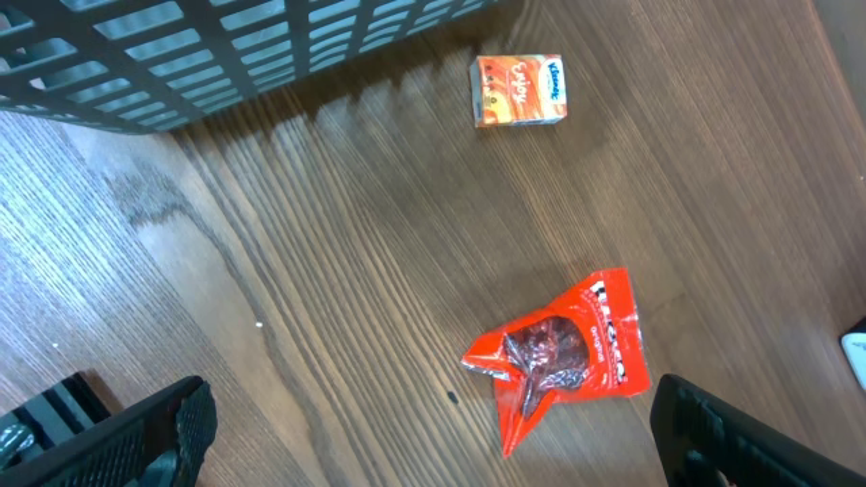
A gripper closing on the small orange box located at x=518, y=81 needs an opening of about five centimetres.
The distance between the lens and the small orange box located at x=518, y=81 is thirty-five centimetres.
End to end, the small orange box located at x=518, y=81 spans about eight centimetres.
